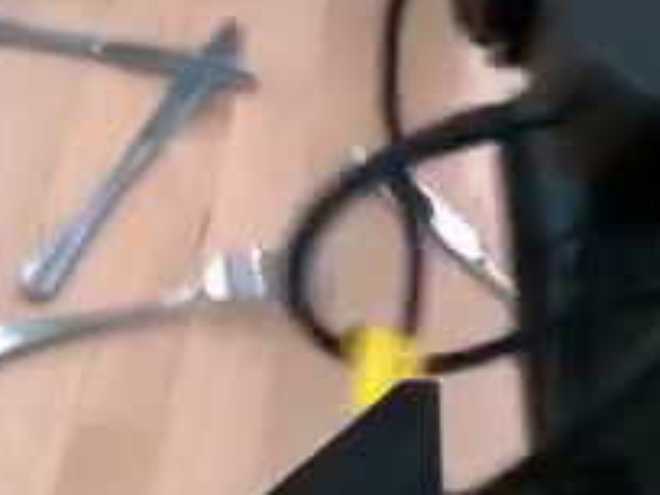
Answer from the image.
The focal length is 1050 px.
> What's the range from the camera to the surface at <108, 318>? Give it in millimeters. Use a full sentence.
The surface at <108, 318> lies at roughly 569 mm from the camera.
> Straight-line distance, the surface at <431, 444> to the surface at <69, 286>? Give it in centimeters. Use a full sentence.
The surface at <431, 444> and the surface at <69, 286> are 51.6 cm apart.
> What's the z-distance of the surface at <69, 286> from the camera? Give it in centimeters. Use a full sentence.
The camera is separated from the surface at <69, 286> by 58.4 cm.
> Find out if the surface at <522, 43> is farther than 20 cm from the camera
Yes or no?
yes
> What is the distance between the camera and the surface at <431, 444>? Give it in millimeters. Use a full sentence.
From where the picture was taken, the surface at <431, 444> is about 90 mm away.
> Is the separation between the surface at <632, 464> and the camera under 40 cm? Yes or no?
yes
